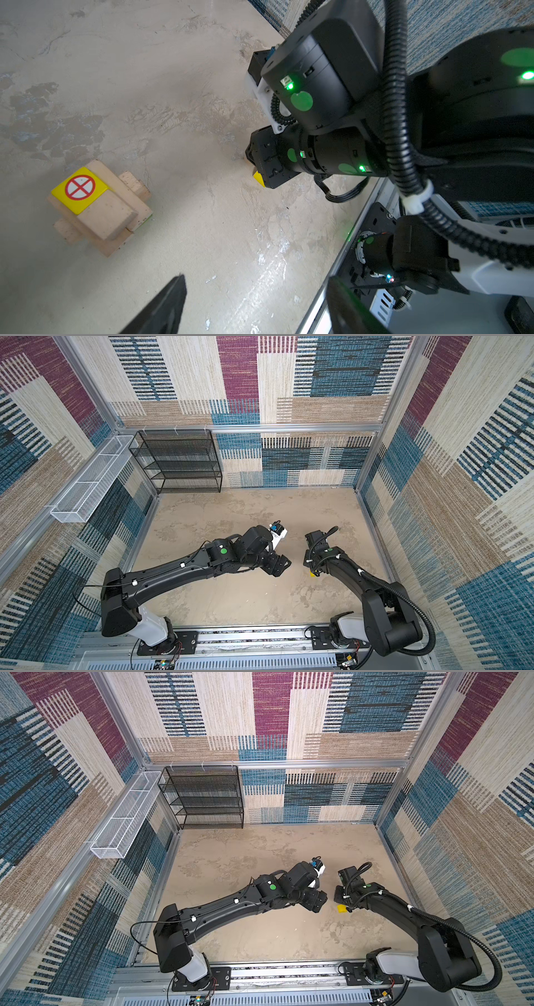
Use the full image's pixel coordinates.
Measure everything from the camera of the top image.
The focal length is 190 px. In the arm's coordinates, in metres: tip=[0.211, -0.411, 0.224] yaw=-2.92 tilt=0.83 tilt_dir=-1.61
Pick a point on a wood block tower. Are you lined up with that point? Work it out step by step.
Wood block tower: at (98, 208)
Spot straight below the gripper: (217, 242)
Gap right in the picture: about -0.112 m
Gap up in the picture: about 0.034 m
Picture right, in the arm's axes = (cos(yaw), sin(yaw)) = (cos(-2.92), sin(-2.92)) = (-0.976, -0.220)
Picture up, in the arm's axes = (-sin(yaw), cos(yaw)) = (0.220, -0.976)
Move = gap right * picture right + gap up * picture up = -0.112 * (-0.976, -0.220) + 0.034 * (0.220, -0.976) = (0.117, -0.009) m
New position = tip + move = (0.211, -0.411) + (0.117, -0.009) = (0.328, -0.420) m
Distance to move = sqrt(0.117^2 + (-0.009)^2) = 0.117 m
Lined up (within 0.02 m)? 0.117 >= 0.02, so no
